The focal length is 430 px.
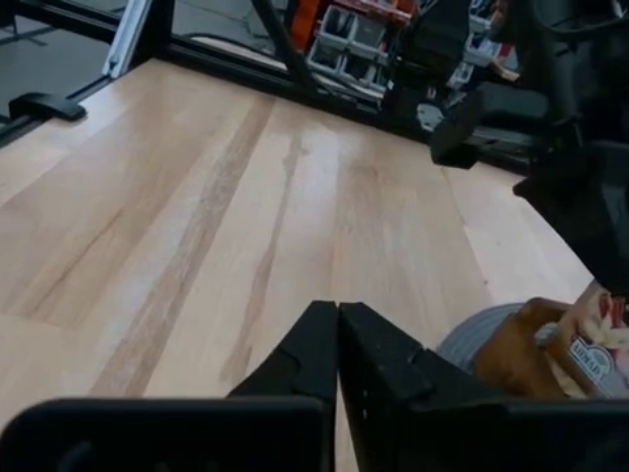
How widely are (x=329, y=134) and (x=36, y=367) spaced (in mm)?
425

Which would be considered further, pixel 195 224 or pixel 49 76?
pixel 49 76

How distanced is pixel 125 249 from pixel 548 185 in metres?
0.27

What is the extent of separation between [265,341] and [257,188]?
0.18 metres

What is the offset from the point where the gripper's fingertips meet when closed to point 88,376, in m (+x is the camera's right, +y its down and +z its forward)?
(-0.117, 0.051, 0.095)

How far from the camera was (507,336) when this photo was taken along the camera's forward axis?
0.905ft

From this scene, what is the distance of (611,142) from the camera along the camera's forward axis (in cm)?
22.1

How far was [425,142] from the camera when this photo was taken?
2.033 feet

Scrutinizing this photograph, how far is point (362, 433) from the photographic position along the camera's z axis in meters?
0.08

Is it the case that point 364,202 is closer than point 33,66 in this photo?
Yes

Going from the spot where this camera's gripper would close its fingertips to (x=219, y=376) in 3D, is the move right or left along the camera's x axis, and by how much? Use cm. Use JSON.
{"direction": "left", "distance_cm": 5.7}

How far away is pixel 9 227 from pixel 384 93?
49.8 cm

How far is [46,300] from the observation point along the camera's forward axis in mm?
231

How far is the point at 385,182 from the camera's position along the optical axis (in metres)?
0.48

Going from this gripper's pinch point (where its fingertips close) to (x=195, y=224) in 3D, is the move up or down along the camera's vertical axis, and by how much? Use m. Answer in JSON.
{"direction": "up", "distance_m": 0.027}

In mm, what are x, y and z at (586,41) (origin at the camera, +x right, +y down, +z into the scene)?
(142, -102, 228)

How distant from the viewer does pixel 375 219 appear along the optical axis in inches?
16.23

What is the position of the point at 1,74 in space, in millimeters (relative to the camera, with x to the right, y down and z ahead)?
(-1619, -839, 2122)

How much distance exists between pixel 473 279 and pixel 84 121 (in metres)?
0.39

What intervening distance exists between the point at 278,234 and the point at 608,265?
21.9 cm

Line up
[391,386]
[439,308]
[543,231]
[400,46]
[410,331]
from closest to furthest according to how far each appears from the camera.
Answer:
[391,386], [410,331], [439,308], [543,231], [400,46]

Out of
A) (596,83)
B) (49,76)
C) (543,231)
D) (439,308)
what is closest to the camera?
(596,83)

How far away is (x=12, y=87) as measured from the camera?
6.695 feet

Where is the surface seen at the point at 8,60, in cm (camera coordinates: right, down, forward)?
(-169.0, -96.6, 226.4)

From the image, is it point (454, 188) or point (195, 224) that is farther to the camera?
point (454, 188)

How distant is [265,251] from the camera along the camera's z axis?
32.6cm

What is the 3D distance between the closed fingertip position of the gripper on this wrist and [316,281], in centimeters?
20.7
